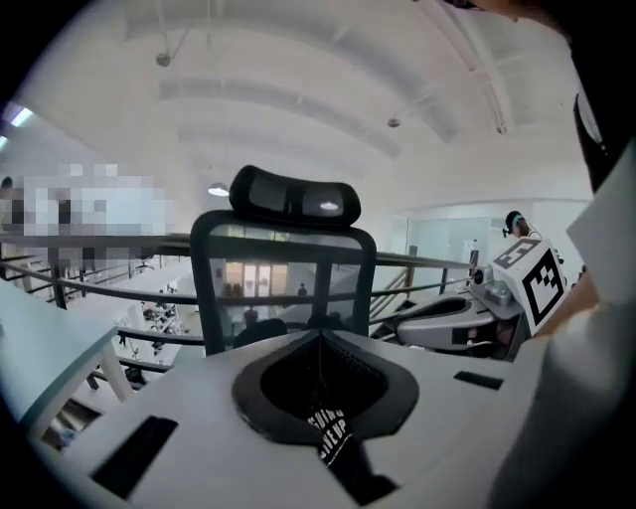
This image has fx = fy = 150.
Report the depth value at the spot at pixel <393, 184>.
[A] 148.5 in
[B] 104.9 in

A

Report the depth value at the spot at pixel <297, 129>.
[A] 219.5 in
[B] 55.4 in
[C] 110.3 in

C

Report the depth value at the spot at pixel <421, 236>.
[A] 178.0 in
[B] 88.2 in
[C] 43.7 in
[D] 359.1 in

A

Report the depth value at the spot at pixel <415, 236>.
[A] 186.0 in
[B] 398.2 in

A

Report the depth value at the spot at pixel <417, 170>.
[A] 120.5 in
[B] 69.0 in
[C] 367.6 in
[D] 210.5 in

A

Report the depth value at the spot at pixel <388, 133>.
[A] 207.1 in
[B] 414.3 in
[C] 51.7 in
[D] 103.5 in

D

